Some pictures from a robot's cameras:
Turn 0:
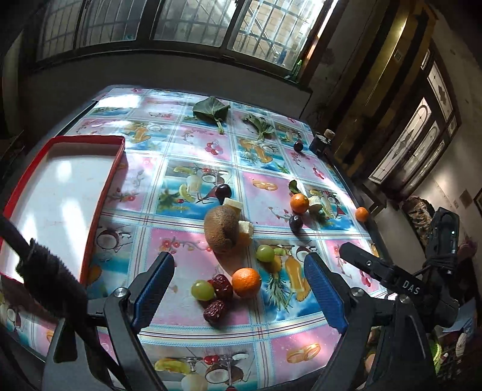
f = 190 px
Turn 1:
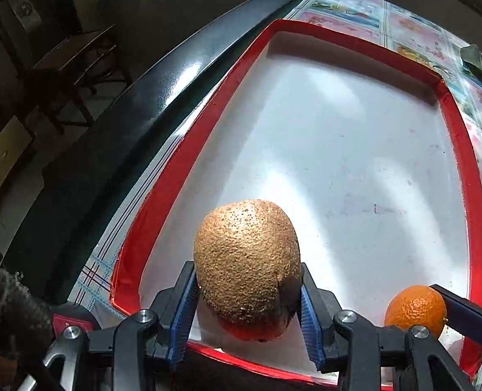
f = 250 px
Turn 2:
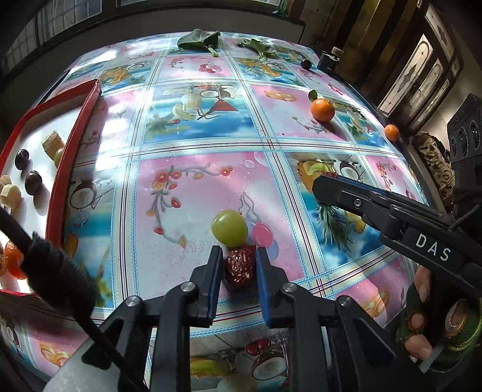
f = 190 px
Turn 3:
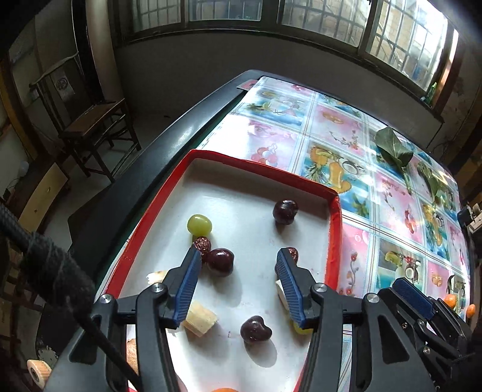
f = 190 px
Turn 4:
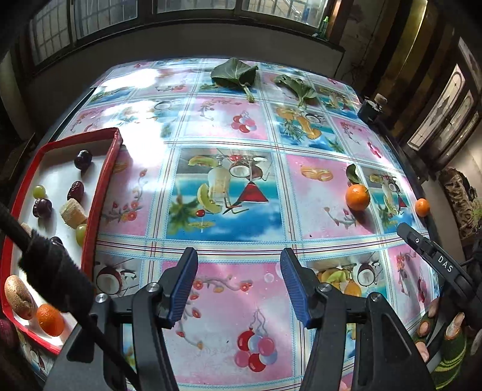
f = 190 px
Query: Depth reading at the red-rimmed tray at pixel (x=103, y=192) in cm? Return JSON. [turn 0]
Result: {"answer_cm": 20.5}
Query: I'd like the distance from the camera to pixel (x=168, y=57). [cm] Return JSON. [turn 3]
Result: {"answer_cm": 102.0}
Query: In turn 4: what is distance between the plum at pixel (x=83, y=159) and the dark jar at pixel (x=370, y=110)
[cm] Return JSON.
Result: {"answer_cm": 60.6}
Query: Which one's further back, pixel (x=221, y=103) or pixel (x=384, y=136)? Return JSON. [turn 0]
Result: {"answer": "pixel (x=384, y=136)"}
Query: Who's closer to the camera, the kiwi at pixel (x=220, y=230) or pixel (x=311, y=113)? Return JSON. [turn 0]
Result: {"answer": "kiwi at pixel (x=220, y=230)"}
